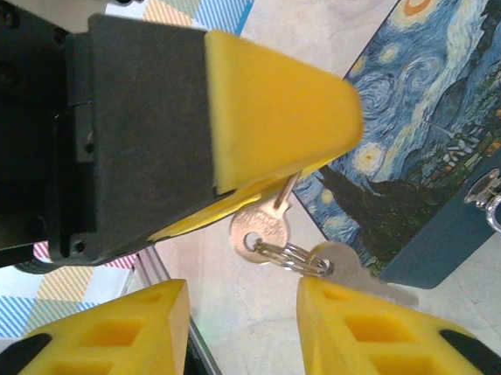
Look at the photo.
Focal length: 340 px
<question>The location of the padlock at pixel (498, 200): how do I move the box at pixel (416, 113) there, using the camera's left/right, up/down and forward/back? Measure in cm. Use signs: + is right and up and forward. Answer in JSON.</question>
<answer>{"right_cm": 3, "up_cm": -5, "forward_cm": -2}</answer>
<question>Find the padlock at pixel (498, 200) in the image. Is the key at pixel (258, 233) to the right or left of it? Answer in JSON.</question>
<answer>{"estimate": "left"}</answer>
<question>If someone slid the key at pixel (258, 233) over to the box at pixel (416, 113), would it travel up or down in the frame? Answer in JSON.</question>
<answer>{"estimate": "up"}</answer>
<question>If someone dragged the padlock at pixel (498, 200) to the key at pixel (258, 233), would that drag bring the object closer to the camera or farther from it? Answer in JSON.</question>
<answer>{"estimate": "closer"}</answer>
